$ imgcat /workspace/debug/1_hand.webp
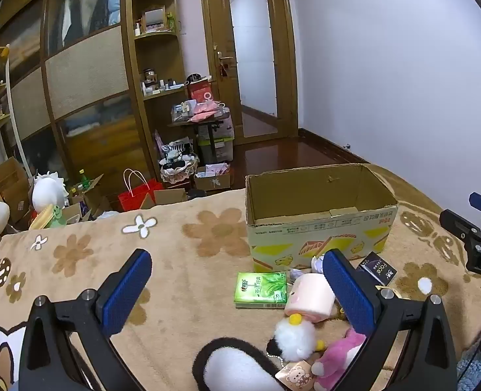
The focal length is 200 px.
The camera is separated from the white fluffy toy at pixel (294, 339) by 18 cm.
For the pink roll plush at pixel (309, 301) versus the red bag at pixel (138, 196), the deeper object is the red bag.
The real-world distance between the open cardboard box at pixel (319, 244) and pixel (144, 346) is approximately 30 cm.
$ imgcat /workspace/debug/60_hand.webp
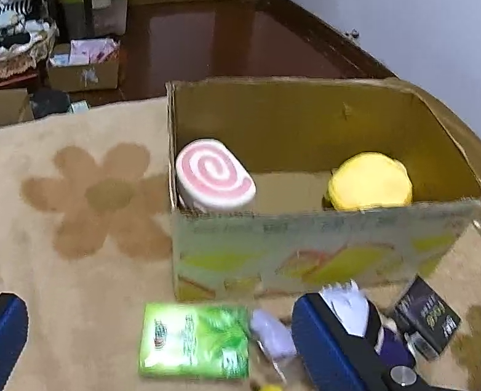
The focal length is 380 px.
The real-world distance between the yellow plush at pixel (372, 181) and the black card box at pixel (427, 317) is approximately 13 cm.
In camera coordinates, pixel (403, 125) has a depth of 36 cm.
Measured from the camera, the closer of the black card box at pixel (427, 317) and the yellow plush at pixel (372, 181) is the black card box.
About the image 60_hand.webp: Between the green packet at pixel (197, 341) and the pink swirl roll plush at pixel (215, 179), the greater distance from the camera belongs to the pink swirl roll plush.
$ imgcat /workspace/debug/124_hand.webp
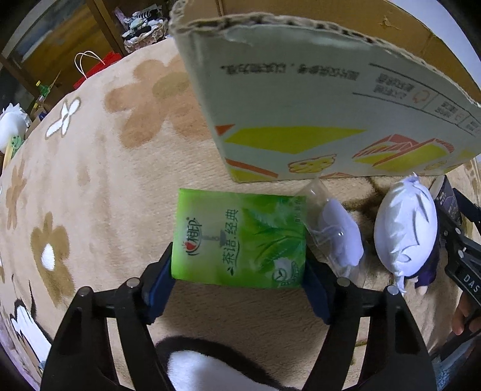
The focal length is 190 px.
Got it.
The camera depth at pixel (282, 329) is 10 cm.
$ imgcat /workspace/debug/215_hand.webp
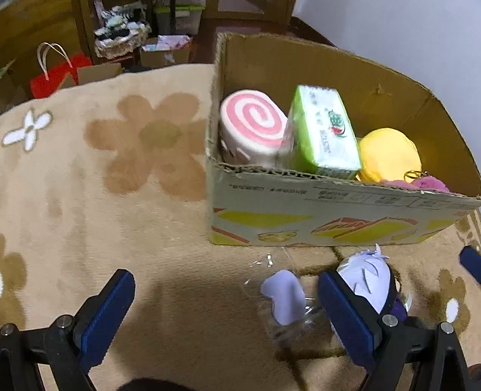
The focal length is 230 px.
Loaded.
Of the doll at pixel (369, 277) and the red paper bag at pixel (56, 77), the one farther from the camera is the red paper bag.
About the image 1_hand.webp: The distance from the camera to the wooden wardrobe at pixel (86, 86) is 87 cm.
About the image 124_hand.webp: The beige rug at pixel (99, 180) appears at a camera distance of 14 cm.
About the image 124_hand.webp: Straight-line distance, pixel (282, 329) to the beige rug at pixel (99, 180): 20 cm.
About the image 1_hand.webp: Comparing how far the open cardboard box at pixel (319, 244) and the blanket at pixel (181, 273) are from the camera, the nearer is the open cardboard box.
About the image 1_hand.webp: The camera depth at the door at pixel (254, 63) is 172 cm.
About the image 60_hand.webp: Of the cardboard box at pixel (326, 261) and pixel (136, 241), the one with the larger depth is pixel (136, 241).
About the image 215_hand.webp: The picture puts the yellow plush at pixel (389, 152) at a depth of 20 cm.
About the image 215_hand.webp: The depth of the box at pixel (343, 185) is 10 cm.
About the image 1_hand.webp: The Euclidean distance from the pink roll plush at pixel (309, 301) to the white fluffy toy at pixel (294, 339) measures 5 cm.
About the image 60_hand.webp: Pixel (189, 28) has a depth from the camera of 166 cm.
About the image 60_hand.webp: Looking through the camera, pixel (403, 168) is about 35 cm away.
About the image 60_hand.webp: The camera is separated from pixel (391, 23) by 136 cm.
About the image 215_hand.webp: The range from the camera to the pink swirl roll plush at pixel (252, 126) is 17 cm.
